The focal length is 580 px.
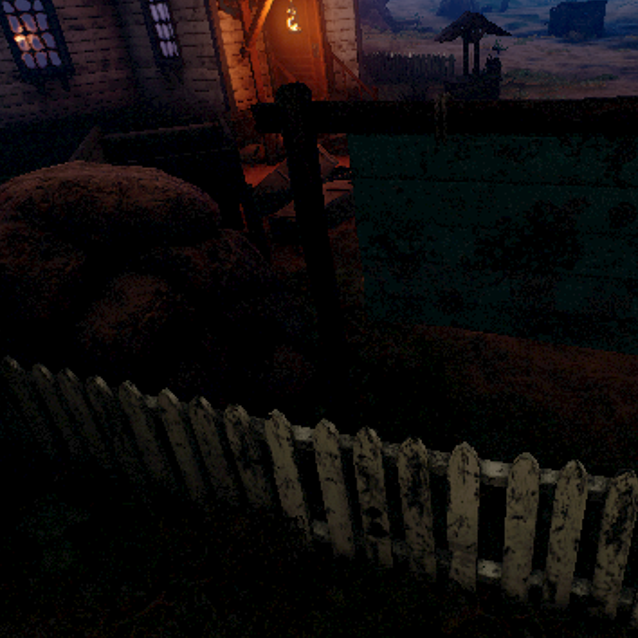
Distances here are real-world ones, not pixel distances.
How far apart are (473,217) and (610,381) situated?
2.24 meters

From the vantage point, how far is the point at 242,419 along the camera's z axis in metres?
3.10

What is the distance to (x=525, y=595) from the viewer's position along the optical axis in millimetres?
2764

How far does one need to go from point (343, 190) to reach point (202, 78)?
6.30 m

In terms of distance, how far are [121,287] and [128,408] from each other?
4.06ft

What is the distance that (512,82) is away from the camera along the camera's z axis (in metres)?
21.6

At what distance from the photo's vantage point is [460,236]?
10.8 feet

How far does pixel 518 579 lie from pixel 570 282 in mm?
1622

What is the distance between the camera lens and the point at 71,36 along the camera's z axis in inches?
596

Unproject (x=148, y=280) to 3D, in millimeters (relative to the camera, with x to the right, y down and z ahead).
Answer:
(-1191, -235, 4449)

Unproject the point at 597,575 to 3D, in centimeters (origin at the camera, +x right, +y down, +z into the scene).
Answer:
(135, 125, 250)

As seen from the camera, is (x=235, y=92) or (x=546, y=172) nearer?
(x=546, y=172)

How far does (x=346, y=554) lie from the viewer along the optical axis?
324 cm

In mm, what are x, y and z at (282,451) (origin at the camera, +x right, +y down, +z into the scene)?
(-185, 727, 3074)

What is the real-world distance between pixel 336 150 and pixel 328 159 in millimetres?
2787

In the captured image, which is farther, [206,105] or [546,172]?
[206,105]

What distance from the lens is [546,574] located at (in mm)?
2626

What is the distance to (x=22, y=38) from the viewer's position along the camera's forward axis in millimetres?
23613

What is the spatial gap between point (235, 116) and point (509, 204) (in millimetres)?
11404

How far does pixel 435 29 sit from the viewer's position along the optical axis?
45.5 m
